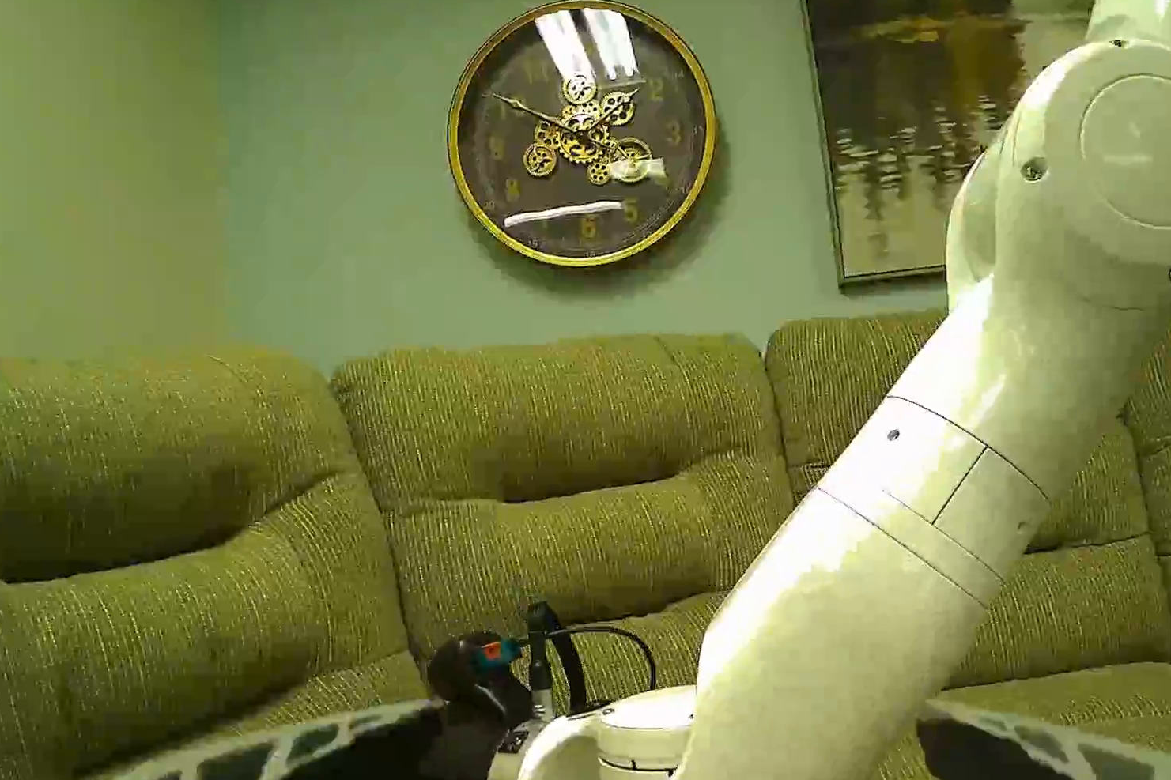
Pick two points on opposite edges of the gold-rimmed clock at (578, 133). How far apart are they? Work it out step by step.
Real size ≈ 59.5 cm
Edges: (447, 133), (715, 133)
Size in the image = 715 - 447 = 268 px
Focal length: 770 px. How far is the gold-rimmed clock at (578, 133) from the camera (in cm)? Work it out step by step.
Depth = focal length * real size / size in the image = 770 * 59.5 / 268 = 171.0 cm
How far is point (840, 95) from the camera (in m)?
1.64
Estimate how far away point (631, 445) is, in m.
1.25
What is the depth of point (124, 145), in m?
1.41
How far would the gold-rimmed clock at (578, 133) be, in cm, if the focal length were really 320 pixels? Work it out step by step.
Depth = focal length * real size / size in the image = 320 * 59.5 / 268 = 71.0 cm
